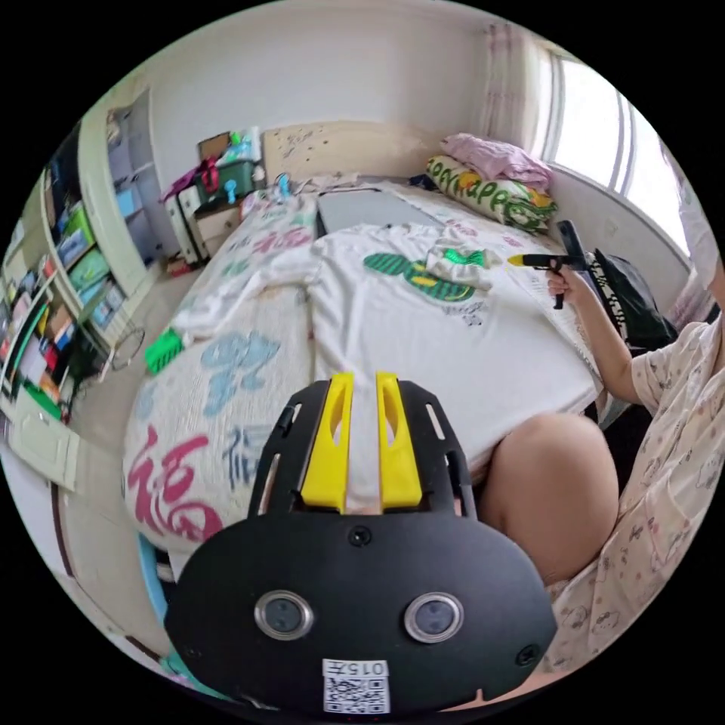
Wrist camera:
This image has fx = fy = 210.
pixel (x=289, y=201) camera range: 1.34 meters
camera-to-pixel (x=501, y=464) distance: 0.27 meters
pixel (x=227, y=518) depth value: 0.25 meters
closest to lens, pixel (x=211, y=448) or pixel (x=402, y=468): Pixel (x=402, y=468)
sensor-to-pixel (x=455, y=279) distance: 0.56 meters
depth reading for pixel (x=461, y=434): 0.33 meters
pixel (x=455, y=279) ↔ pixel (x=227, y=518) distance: 0.77 meters
